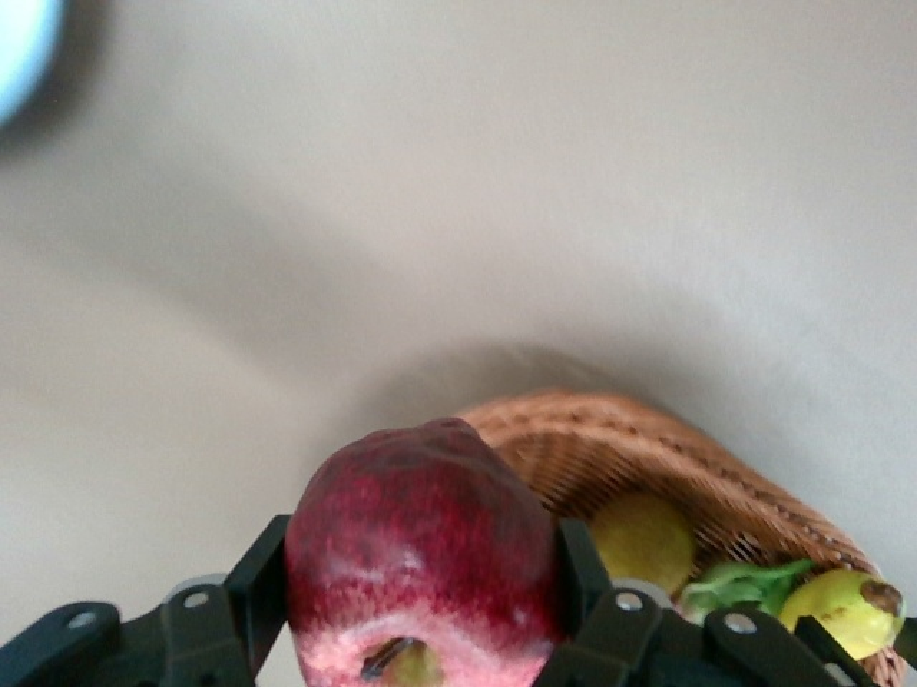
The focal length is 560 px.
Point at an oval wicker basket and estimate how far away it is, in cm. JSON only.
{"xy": [583, 450], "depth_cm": 32.7}
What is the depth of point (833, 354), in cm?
32.9
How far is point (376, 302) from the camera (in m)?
0.320
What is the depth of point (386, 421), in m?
0.341
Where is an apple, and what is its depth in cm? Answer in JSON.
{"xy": [421, 561], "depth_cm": 11.6}
